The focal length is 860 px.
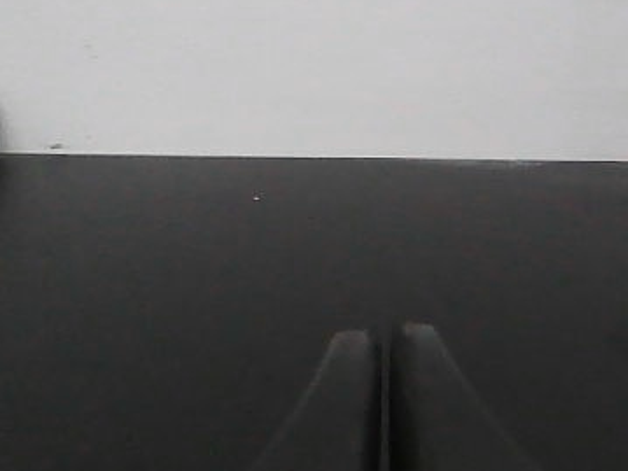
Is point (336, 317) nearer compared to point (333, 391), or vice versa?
point (333, 391)

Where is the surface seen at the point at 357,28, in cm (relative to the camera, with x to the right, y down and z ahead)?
(4.3, -20.3, 83.9)

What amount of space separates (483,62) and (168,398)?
0.508 meters

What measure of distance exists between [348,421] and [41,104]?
2.814 feet

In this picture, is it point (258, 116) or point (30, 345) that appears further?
point (258, 116)

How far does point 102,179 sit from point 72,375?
348 millimetres

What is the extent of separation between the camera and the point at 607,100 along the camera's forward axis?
0.856 meters

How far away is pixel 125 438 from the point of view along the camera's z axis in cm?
45.4

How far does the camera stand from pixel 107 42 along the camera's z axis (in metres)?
0.861

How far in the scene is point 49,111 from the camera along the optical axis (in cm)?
89.4

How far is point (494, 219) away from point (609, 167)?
20.5cm

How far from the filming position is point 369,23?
83.6 cm

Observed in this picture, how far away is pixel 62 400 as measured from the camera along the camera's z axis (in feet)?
1.599

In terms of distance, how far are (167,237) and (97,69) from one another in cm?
26.2

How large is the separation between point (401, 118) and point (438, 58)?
0.071m

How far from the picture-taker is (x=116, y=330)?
0.559 m

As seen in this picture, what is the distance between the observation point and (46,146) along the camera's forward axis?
0.908 m

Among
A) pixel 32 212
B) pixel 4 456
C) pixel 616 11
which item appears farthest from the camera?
pixel 616 11

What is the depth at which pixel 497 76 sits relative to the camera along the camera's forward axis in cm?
85.1

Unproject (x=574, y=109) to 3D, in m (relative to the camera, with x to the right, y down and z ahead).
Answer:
(0.266, -0.128, 0.861)

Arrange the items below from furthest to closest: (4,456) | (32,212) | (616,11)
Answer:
(616,11)
(32,212)
(4,456)

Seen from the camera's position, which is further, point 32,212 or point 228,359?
point 32,212

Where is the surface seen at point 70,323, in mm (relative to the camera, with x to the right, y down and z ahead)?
(-153, 55, 570)
